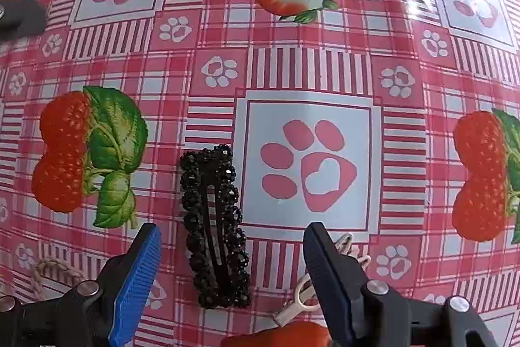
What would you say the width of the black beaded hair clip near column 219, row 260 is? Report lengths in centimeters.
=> 2.5 cm
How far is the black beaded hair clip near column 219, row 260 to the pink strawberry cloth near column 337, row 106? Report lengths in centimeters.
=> 9.6 cm
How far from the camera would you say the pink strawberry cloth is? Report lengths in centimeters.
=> 14.5 cm
